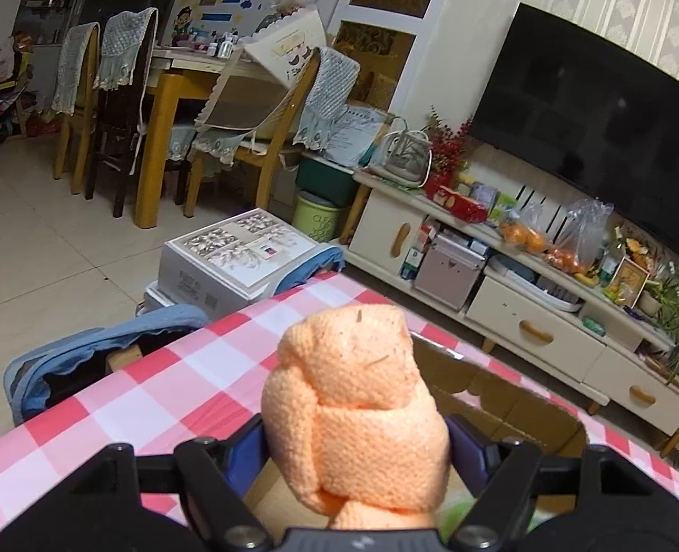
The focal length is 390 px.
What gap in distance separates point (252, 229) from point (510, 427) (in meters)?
0.51

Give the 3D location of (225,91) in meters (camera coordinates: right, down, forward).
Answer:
(-0.438, -0.715, 1.347)

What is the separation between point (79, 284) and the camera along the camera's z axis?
3.527ft

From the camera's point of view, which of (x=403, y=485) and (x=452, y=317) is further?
(x=452, y=317)

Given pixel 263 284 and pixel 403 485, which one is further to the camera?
pixel 263 284

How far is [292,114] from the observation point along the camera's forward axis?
1.40m

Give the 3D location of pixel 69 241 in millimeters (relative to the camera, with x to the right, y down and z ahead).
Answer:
(-1052, -170, 1270)

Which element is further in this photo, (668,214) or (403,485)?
(668,214)

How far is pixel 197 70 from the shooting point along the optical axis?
4.174 feet

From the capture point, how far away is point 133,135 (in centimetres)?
135.6

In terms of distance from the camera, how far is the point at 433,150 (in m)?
1.53

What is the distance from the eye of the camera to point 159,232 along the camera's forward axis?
1.52 meters

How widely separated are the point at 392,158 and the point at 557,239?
0.73m

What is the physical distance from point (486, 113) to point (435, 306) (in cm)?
82.6

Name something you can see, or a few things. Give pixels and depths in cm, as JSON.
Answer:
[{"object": "cardboard box", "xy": [512, 408], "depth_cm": 29.8}, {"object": "TV cabinet", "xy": [548, 318], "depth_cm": 126.6}, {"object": "floor", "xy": [122, 254], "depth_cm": 130.0}, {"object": "blue-trimmed chair", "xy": [100, 349], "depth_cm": 30.3}, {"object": "orange knitted cloth", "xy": [358, 408], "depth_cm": 10.9}]

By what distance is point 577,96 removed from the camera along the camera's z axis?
4.062 feet

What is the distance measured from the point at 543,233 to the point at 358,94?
3.525 ft

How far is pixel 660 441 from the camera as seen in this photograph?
3.753 ft
